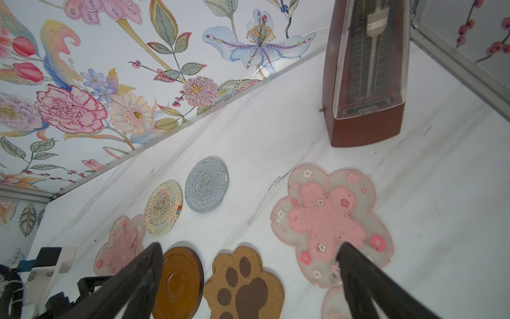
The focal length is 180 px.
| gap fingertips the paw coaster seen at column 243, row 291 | 22 cm |
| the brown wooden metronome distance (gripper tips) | 20 cm |
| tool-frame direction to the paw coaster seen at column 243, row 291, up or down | down |
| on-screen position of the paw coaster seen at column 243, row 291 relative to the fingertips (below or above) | below |
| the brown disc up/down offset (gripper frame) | down: 23 cm |
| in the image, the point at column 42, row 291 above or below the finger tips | below |
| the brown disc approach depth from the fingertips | 11 cm |
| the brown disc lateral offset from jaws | left: 11 cm |
